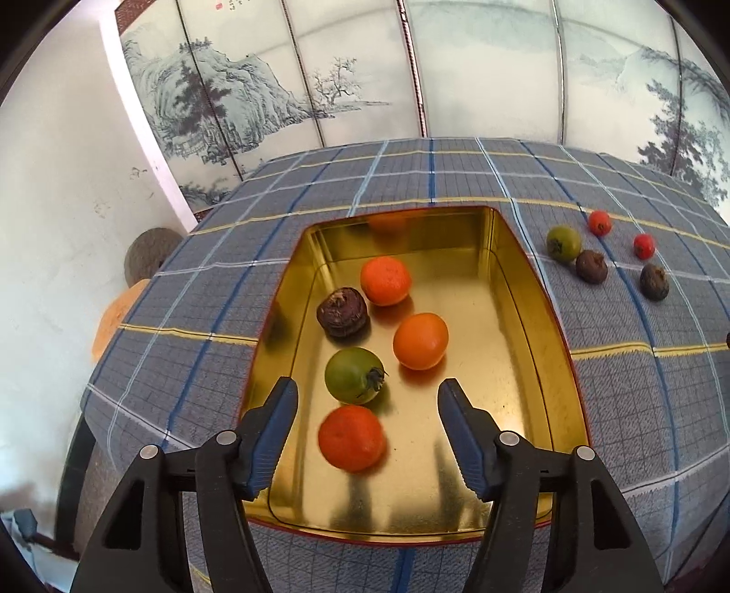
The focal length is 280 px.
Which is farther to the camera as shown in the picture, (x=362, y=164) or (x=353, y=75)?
(x=353, y=75)

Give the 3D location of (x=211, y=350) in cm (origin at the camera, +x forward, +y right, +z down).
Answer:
(23.6, -14.7, 3.9)

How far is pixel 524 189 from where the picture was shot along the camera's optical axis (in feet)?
1.071

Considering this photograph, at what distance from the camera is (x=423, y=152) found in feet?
1.548

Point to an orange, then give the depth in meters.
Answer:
[351,438], 0.134 meters

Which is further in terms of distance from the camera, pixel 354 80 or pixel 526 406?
pixel 354 80

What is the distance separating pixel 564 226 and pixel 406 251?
0.162 metres

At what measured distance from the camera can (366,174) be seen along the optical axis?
0.434 meters

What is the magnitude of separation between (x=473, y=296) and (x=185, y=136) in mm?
1621

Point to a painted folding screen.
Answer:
(411, 68)

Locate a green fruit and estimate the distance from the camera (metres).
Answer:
(354, 375), 0.157 metres

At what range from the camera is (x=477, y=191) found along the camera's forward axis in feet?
1.102

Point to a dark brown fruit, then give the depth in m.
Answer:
(342, 312), 0.206 m

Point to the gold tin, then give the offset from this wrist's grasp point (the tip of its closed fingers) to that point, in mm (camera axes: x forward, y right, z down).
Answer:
[520,378], offset (34, 104, 12)

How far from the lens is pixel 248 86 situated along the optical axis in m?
0.862

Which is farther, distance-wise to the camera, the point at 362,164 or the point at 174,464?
the point at 362,164

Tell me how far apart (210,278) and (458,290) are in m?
0.294

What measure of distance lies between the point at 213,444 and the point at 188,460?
0.038ft

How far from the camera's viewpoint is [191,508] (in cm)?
13.7

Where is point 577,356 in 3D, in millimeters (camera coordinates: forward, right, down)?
(161, 155, 35)

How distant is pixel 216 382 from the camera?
21.1cm

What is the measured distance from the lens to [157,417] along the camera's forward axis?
194 mm
